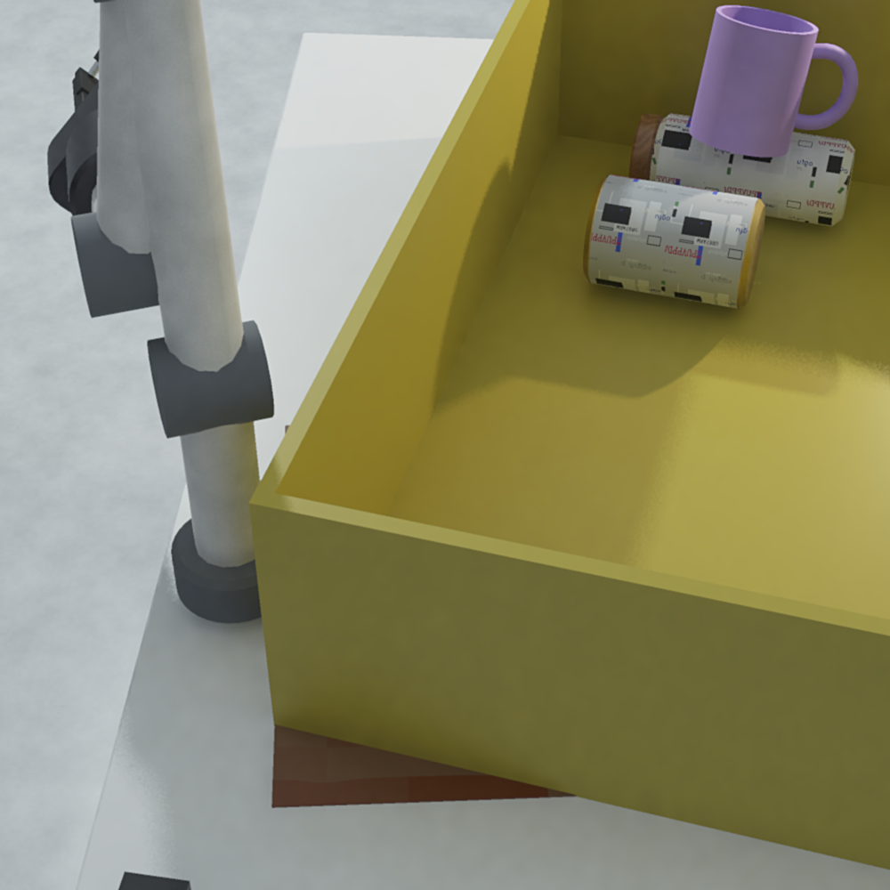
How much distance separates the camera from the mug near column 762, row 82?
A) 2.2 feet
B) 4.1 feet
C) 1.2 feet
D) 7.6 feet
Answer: B
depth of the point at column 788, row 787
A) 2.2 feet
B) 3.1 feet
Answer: B
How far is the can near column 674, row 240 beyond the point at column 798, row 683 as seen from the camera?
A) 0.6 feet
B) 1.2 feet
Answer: B
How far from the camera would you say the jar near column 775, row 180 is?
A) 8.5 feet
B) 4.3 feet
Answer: B
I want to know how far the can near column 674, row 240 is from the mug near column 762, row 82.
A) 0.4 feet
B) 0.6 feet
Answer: A
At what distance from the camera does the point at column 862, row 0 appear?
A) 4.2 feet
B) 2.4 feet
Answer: A
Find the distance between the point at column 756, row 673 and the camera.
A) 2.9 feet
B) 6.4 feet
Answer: A
